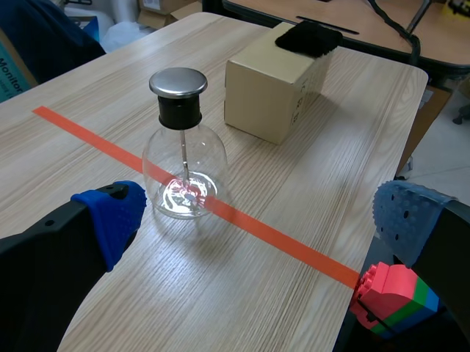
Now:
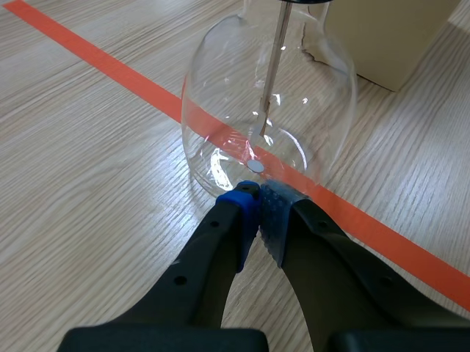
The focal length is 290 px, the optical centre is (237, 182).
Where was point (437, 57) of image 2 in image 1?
[309, 119]
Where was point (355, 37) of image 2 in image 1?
[249, 116]
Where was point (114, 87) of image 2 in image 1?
[107, 158]
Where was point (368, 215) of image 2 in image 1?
[251, 217]
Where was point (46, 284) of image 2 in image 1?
hidden
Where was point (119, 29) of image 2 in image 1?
[108, 120]
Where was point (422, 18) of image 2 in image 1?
[277, 107]
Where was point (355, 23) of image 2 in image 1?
[246, 109]
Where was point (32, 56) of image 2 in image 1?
[56, 143]
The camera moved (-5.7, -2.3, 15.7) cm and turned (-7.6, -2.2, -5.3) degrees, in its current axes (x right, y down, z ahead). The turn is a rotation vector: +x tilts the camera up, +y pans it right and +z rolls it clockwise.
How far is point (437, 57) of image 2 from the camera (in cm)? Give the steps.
In image 1: (309, 119)
Lens distortion: small
Corrected for the turn = (309, 119) rotated by (7.6, 2.2, 5.3) degrees = (332, 84)
Disparity in x = 332 − 437 = -105 px
Pixels from centre = 332 − 237 = 95 px
Depth = (focal length × move right − pixels from centre × move ahead) / disparity = (290 × (-5.7) − 95 × 15.7) / (-105) = (-1653 − 1491.5) / (-105) = -3144.5 / (-105) = 29.9 cm
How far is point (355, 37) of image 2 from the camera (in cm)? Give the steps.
In image 1: (249, 116)
Lens distortion: small
Corrected for the turn = (249, 116) rotated by (7.6, 2.2, 5.3) degrees = (269, 76)
Disparity in x = 269 − 355 = -86 px
Pixels from centre = 269 − 237 = 32 px
Depth = (focal length × move right − pixels from centre × move ahead) / disparity = (290 × (-5.7) − 32 × 15.7) / (-86) = (-1653 − 502.4) / (-86) = -2155.4 / (-86) = 25.1 cm
